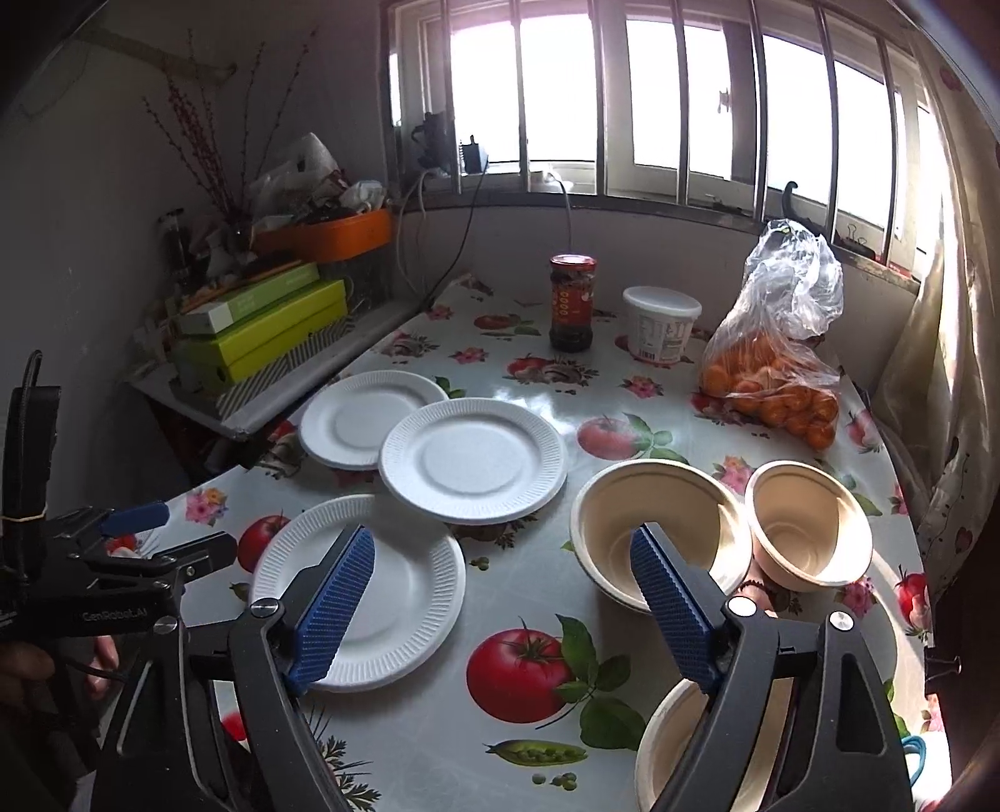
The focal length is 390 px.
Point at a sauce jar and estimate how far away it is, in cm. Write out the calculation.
Pixel: (572, 300)
Endpoints: (551, 303), (593, 303)
Size in pixels = 593 - 551 = 42 px
True size: about 5.9 cm
Distance = focal length * true size / size in pixels = 390 * 5.9 / 42 = 54.8 cm
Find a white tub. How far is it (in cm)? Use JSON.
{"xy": [663, 322], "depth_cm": 47.5}
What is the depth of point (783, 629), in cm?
6.1
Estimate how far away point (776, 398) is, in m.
0.371
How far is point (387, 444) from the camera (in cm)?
36.1
